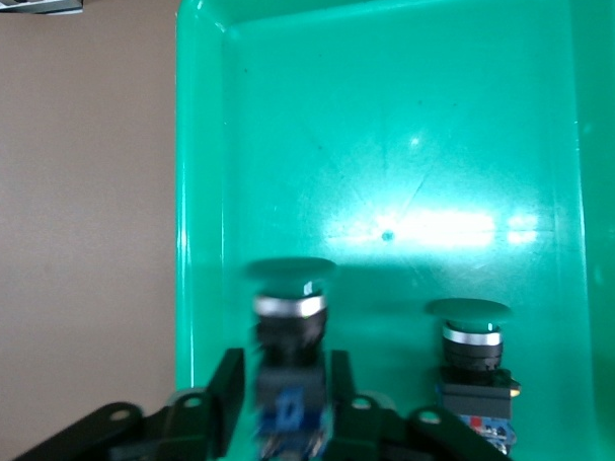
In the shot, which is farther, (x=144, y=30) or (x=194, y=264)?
(x=144, y=30)

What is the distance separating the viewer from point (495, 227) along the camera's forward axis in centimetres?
21.6

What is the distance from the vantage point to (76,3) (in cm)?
29.3

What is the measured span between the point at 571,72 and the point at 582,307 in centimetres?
12.9

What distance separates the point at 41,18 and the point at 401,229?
0.315 meters

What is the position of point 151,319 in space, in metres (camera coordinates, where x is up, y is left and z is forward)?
(-0.060, 0.105, 0.264)

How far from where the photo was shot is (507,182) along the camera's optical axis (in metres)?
0.216

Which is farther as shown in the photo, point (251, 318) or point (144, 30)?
point (144, 30)

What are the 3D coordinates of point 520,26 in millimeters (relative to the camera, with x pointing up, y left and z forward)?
(117, -122, 221)

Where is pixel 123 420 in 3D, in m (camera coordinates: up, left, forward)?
(-0.052, 0.051, 0.107)

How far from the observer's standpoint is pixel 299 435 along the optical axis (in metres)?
0.132

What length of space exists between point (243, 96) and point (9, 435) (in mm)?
293

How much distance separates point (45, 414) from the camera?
279 millimetres

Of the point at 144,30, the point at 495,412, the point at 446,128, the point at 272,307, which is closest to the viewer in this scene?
the point at 272,307

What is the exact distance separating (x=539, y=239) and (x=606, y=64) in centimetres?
9.7

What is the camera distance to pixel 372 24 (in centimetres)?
24.1

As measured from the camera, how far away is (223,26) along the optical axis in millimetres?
261

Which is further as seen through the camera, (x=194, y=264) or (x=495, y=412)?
(x=194, y=264)

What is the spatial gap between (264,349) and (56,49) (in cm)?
29.3

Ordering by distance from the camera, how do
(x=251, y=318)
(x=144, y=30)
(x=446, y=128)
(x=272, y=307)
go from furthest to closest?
1. (x=144, y=30)
2. (x=251, y=318)
3. (x=446, y=128)
4. (x=272, y=307)

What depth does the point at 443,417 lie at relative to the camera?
106mm

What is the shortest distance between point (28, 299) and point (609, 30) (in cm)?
40.3

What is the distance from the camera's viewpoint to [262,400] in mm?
135
